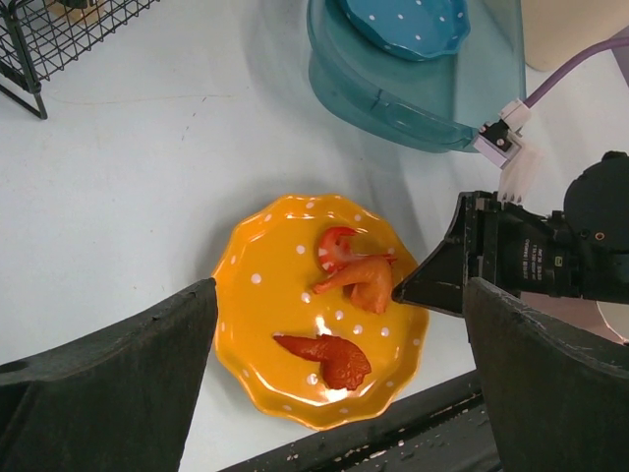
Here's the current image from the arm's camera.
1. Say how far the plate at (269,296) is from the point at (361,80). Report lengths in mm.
~198 mm.
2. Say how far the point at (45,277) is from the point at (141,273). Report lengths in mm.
~61 mm.
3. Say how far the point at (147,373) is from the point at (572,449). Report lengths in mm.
~90 mm.
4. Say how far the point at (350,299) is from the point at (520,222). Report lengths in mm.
~155 mm.
